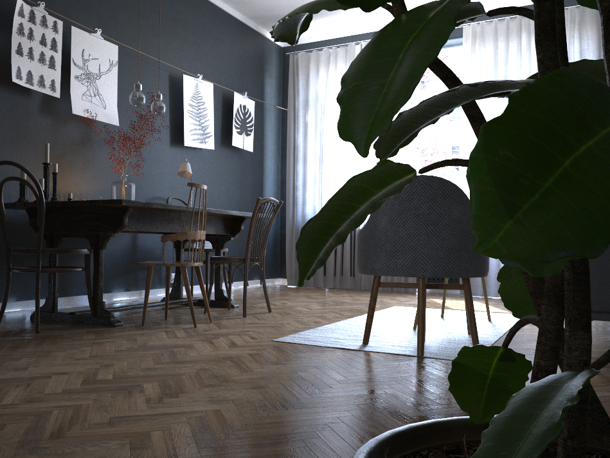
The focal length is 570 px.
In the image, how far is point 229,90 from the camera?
6.12 m

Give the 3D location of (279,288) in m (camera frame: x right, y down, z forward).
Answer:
(-0.29, 0.67, 6.42)

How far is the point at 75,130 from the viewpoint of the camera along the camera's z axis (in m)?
4.31

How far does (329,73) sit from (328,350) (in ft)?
15.3

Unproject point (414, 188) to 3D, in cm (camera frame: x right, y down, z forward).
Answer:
(49, -18, 254)

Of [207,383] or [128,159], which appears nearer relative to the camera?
[207,383]

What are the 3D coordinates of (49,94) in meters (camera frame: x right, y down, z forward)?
(-1.84, -0.96, 4.10)

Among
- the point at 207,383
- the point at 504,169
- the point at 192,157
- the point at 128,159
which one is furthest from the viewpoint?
the point at 192,157

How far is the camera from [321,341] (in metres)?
2.89

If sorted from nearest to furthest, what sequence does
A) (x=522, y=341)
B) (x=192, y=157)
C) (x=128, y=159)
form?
1. (x=522, y=341)
2. (x=128, y=159)
3. (x=192, y=157)

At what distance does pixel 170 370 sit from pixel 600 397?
153 centimetres

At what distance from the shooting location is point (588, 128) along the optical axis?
0.33 m

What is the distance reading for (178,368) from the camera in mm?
2224

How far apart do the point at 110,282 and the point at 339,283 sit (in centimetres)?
273

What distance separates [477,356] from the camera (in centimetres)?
59

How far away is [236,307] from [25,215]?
163 cm

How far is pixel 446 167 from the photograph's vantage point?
6.19 m

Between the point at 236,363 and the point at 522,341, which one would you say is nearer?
the point at 236,363

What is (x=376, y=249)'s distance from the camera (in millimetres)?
2680

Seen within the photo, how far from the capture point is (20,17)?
3.80 m

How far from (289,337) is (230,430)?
152cm

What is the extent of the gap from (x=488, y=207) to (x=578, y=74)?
0.11 m

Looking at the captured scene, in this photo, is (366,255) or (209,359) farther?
(366,255)
